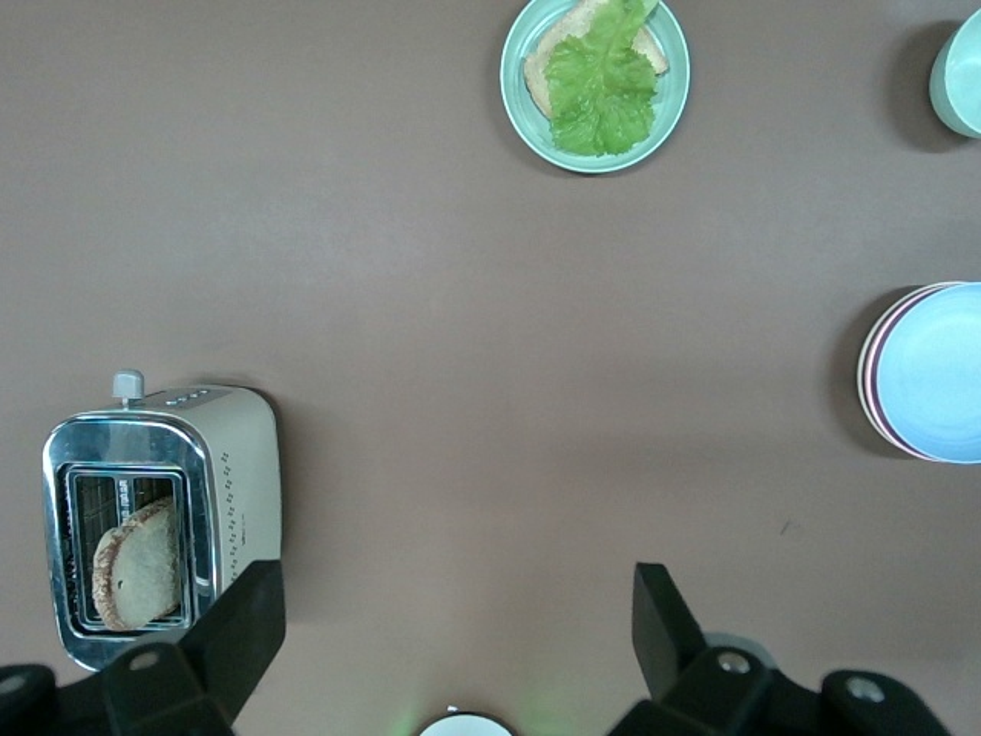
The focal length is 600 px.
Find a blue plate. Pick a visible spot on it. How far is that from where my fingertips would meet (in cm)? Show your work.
Where the fingertips would meet: pixel (457, 599), depth ≈ 16.4 cm
Blue plate: pixel (943, 373), depth ≈ 65.9 cm
Forward = object depth - fingertip depth = 65.9 - 16.4 = 49.5 cm
Right of the fingertips ≈ 51.2 cm
Down from the fingertips ≈ -6.4 cm
Distance = √(forward² + right² + down²) = √(49.5² + 51.2² + (-6.4)²) = 71.5 cm
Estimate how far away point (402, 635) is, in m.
0.73
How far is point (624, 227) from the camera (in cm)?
66.1
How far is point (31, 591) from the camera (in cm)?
72.3
